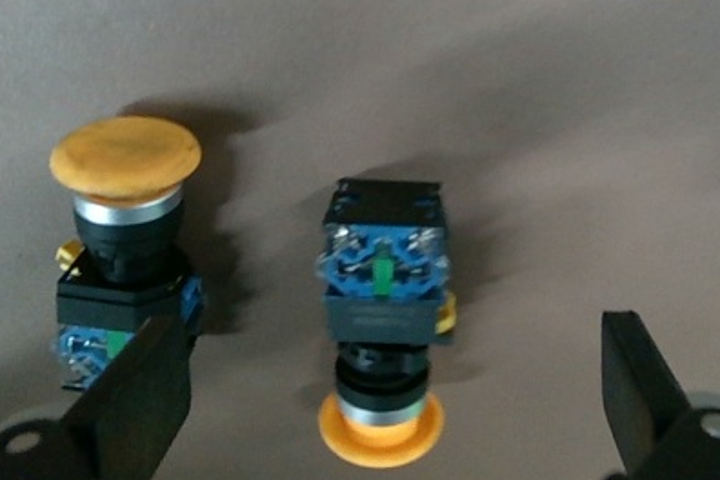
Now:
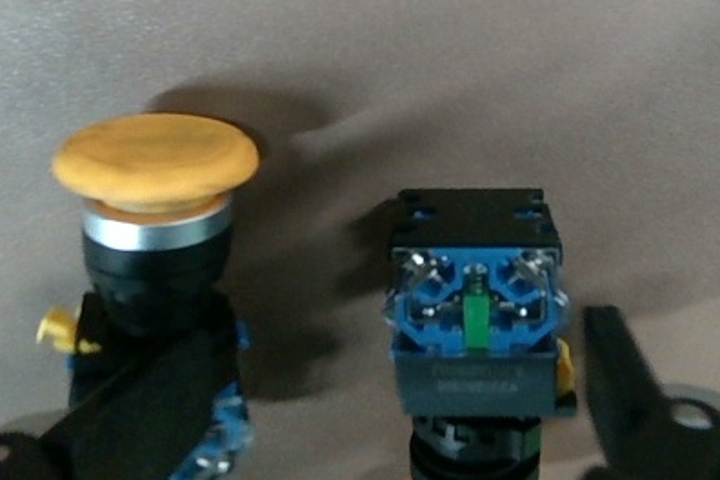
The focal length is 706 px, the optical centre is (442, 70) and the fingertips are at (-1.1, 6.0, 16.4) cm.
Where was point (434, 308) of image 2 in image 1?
[353, 267]
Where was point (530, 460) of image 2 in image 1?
[419, 375]
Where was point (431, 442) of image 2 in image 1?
[349, 360]
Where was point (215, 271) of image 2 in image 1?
[172, 233]
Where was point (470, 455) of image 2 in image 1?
[376, 369]
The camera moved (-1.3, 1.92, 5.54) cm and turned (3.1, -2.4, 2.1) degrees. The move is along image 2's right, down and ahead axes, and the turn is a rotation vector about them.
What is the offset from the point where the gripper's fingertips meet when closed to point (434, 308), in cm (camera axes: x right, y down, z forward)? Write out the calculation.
Same point in image 1: (353, 267)
Lens distortion: small
Without the rotation = (353, 267) rotated by (-3.1, 2.4, -2.1) degrees = (390, 311)
Parallax in x = 390 - 434 = -44 px
Pixels from centre = 390 - 442 = -52 px
Depth = (focal length × move right - pixels from centre × move ahead) / parallax = (706 × (-1.3) - (-52) × 5.54) / (-44) = (-917.8 - (-288.08)) / (-44) = -629.72 / (-44) = 14.3 cm
Right of the camera = (x - centre x) × depth / focal length = (434 - 442) × 14.3 / 706 = -0.2 cm
Down from the camera = (y - centre y) × depth / focal length = (308 - 70) × 14.3 / 706 = 4.8 cm
From the fingertips = (right, down, depth) - fingertips = (-0.2, 4.8, 14.3) - (-1.1, 6.0, 16.4) = (0.9, -1.2, -2.1) cm
Between the fingers? maybe
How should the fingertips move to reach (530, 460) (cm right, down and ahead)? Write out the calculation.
Same point in image 1: (419, 375)
Lens distortion: small
Without the rotation = (419, 375) rotated by (-3.1, 2.4, -2.1) degrees = (461, 422)
Parallax in x = 461 - 530 = -69 px
Pixels from centre = 461 - 442 = 19 px
Depth = (focal length × move right - pixels from centre × move ahead) / parallax = (706 × (-1.3) - 19 × 5.54) / (-69) = (-917.8 - 105.26) / (-69) = -1023.06 / (-69) = 14.8 cm
Right of the camera = (x - centre x) × depth / focal length = (530 - 442) × 14.8 / 706 = 1.8 cm
Down from the camera = (y - centre y) × depth / focal length = (460 - 70) × 14.8 / 706 = 8.2 cm
From the fingertips = (right, down, depth) - fingertips = (1.8, 8.2, 14.8) - (-1.1, 6.0, 16.4) = (2.9, 2.2, -1.6) cm
Between the fingers? no
